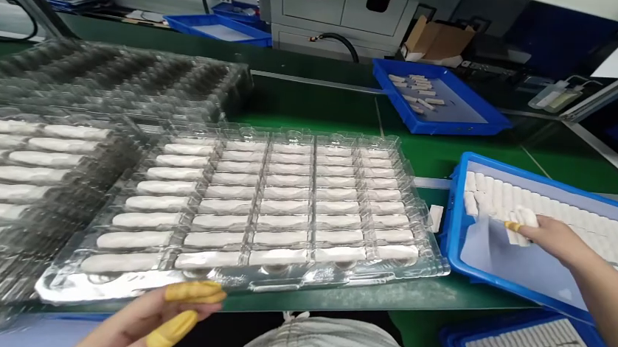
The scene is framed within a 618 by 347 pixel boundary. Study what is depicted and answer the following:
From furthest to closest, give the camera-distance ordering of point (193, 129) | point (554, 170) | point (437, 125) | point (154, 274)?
1. point (554, 170)
2. point (437, 125)
3. point (193, 129)
4. point (154, 274)

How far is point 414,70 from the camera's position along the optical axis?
3.014ft

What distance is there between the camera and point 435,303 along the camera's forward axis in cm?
39.5

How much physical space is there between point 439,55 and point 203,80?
1110 millimetres

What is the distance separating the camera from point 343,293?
1.305 ft

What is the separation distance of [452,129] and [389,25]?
98.3cm

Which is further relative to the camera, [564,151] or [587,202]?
[564,151]

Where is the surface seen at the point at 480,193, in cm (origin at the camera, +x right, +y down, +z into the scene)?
(43.1, 7.0, 52.5)

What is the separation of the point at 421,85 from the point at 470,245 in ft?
2.754

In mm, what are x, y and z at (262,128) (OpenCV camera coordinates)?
(-97, -128, 505)

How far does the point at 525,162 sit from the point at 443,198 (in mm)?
604

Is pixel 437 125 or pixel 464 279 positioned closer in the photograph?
pixel 464 279

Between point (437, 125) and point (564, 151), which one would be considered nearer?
point (437, 125)

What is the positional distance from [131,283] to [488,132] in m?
0.939

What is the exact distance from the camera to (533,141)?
1044 mm

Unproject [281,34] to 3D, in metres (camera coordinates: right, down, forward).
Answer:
(-0.154, -1.036, 1.232)

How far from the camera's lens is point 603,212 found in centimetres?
50.7

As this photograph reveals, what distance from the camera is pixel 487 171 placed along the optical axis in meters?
0.543

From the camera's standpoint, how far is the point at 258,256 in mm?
365

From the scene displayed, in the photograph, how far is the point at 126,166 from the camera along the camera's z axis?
488 millimetres

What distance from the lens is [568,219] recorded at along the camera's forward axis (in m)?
0.500

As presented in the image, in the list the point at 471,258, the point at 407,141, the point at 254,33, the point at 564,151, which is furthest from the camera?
the point at 254,33

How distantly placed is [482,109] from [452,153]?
0.288m
